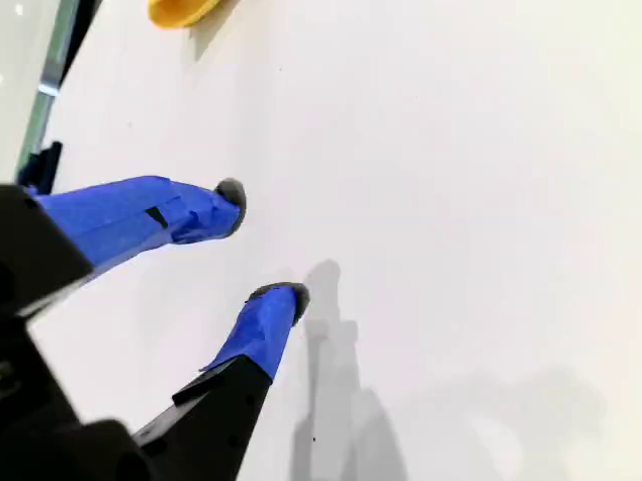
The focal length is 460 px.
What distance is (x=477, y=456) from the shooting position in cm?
11.3

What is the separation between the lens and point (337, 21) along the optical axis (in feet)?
0.611

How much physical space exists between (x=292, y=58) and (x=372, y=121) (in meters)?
0.065

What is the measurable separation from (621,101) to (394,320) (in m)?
0.082

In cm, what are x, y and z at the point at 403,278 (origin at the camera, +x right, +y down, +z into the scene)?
(2.6, 1.2, 14.2)

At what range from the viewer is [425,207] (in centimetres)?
14.1

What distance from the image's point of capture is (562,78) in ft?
0.380

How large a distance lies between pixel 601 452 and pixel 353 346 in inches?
2.83

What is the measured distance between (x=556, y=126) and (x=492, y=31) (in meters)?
0.037

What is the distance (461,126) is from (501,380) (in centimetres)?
7.3

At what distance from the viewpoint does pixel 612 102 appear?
106 millimetres

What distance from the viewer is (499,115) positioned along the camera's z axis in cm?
12.8

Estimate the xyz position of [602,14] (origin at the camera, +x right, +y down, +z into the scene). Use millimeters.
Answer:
(68, -55, 110)

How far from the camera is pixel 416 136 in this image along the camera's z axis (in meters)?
0.149

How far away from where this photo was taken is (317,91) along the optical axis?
18.8 centimetres

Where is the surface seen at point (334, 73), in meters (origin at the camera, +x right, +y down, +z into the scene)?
(0.005, -0.067, 0.183)

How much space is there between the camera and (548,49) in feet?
0.392

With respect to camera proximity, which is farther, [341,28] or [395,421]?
[341,28]

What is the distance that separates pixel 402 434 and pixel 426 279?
45mm

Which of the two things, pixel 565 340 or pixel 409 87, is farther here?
pixel 409 87

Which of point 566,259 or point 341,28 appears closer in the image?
point 566,259
